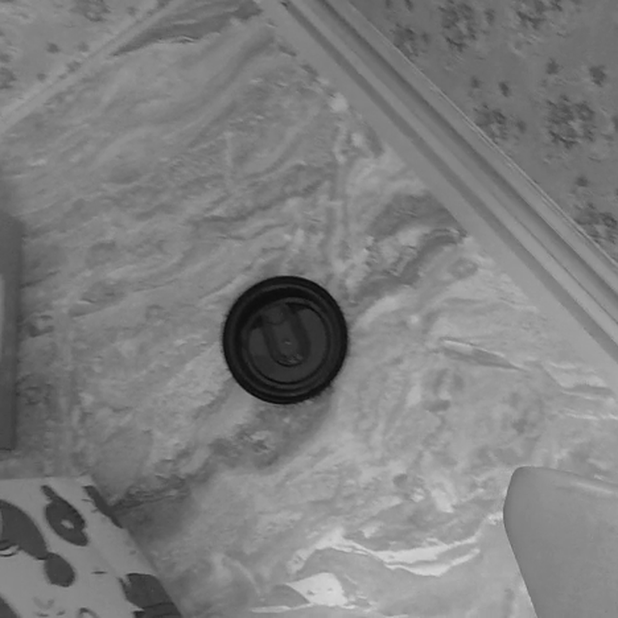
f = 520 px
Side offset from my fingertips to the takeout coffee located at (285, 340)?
2.8 cm right
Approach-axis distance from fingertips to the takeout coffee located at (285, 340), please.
26.1 cm
